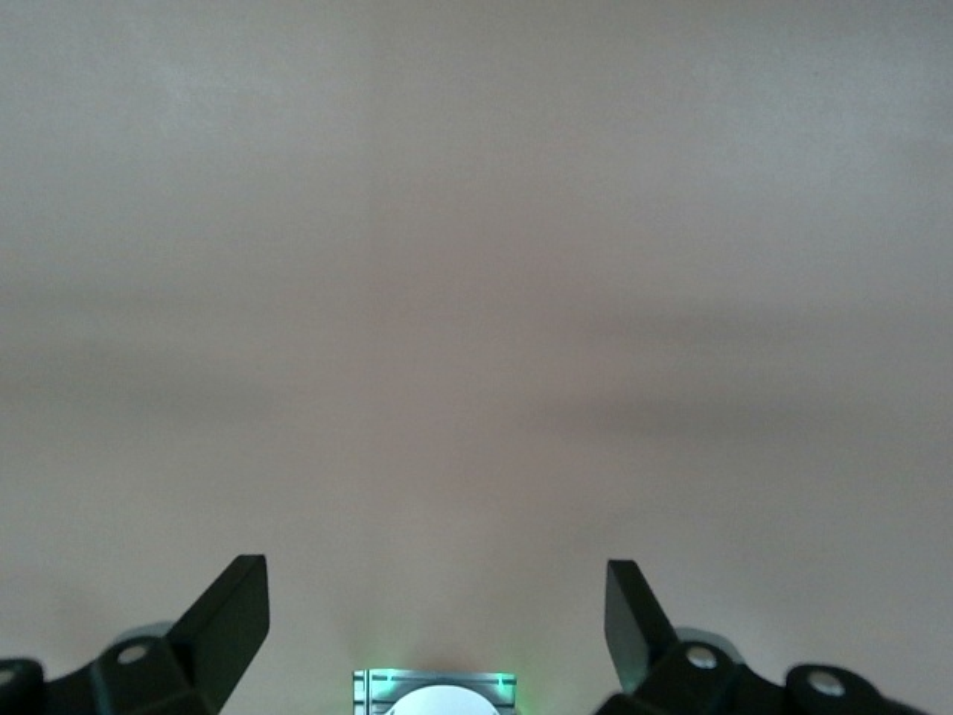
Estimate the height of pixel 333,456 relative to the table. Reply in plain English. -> It's 0 millimetres up.
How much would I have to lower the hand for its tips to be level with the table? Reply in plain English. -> The drop is 402 millimetres.
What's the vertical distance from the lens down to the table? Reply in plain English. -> It's 540 millimetres up.
